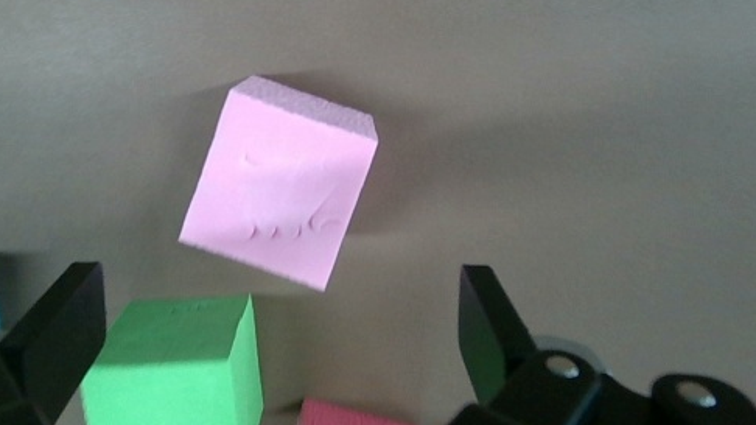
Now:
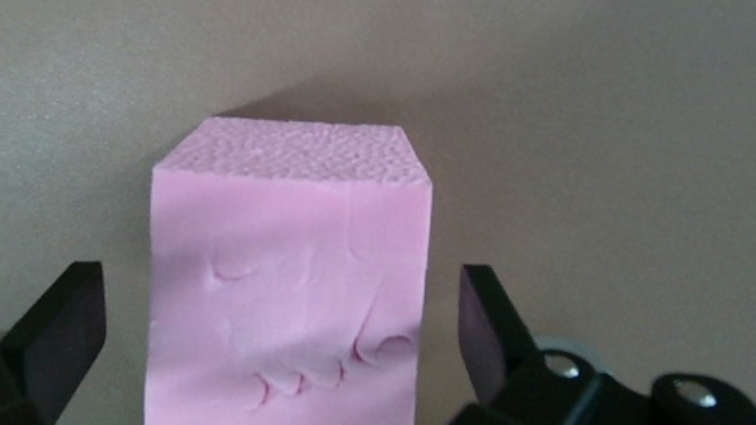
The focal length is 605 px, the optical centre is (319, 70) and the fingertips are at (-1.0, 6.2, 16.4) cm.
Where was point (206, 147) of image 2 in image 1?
[255, 89]
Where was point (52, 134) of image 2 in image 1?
[149, 59]
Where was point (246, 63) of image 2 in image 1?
[287, 48]
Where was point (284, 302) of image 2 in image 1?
[279, 184]
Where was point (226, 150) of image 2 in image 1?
[267, 94]
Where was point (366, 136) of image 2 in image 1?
[348, 113]
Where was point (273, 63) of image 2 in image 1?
[303, 52]
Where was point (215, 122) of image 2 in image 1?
[257, 79]
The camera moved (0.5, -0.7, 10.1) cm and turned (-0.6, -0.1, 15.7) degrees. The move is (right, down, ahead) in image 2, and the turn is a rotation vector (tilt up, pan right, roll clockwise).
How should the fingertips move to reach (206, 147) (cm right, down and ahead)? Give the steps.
In image 1: (255, 89)
Lens distortion: small
With the camera's turn undone = (255, 89) rotated by (0.6, 0.1, -15.7) degrees = (263, 99)
Disparity in x = 263 − 206 = 57 px
Pixels from centre = 263 − 319 = -56 px
Depth = (focal length × move right − pixels from centre × move ahead) ÷ disparity = (605 × 0.5 − (-56) × 10.1) ÷ 57 = (302.5 − (-565.6)) ÷ 57 = 868.1 ÷ 57 = 15.2 cm
Right of the camera = (x − centre x) × depth ÷ focal length = (206 − 319) × 15.2 ÷ 605 = -2.8 cm
Down from the camera = (y − centre y) × depth ÷ focal length = (147 − 70) × 15.2 ÷ 605 = 1.9 cm
From the fingertips = (right, down, depth) − fingertips = (-2.8, 1.9, 15.2) − (-1.0, 6.2, 16.4) = (-1.8, -4.3, -1.2) cm
Would closing now pinch that exact spot? no
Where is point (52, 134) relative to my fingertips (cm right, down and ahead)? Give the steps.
In image 1: (149, 59)
Lens distortion: small
With the camera's turn undone = (149, 59) rotated by (0.6, 0.1, -15.7) degrees = (153, 99)
Disparity in x = 153 − 52 = 101 px
Pixels from centre = 153 − 319 = -166 px
Depth = (focal length × move right − pixels from centre × move ahead) ÷ disparity = (605 × 0.5 − (-166) × 10.1) ÷ 101 = (302.5 − (-1676.6)) ÷ 101 = 1979.1 ÷ 101 = 19.6 cm
Right of the camera = (x − centre x) × depth ÷ focal length = (52 − 319) × 19.6 ÷ 605 = -8.6 cm
Down from the camera = (y − centre y) × depth ÷ focal length = (134 − 70) × 19.6 ÷ 605 = 2.1 cm
From the fingertips = (right, down, depth) − fingertips = (-8.6, 2.1, 19.6) − (-1.0, 6.2, 16.4) = (-7.6, -4.1, 3.2) cm
Would closing now pinch that exact spot? no
